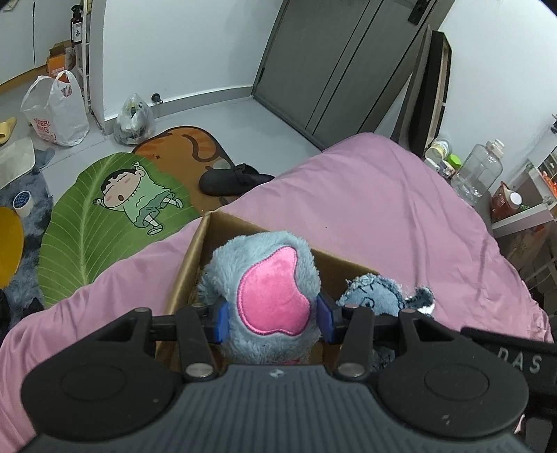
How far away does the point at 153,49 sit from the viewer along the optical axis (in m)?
0.776

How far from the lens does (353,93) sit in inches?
41.33

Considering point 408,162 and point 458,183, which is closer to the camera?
point 408,162

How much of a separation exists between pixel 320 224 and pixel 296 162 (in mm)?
911

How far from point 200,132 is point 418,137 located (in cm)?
90.7

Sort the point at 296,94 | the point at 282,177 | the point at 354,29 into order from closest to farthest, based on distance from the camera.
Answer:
the point at 282,177, the point at 354,29, the point at 296,94

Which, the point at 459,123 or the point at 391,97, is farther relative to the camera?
the point at 391,97

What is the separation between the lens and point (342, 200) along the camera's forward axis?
38.4 cm

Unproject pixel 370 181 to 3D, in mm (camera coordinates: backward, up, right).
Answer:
(-432, 90, 167)

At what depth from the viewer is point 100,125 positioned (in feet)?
2.999

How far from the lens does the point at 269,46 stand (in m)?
1.190

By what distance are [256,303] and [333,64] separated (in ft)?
4.149

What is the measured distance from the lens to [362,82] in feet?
3.247

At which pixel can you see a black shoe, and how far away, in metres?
[230, 179], 0.899 metres

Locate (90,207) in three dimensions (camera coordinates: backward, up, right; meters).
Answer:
(-0.703, 0.082, -0.621)

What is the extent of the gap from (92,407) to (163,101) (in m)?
1.288

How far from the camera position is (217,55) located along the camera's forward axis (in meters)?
1.039

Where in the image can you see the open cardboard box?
(195, 251)

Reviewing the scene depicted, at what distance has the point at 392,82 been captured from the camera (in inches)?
35.40
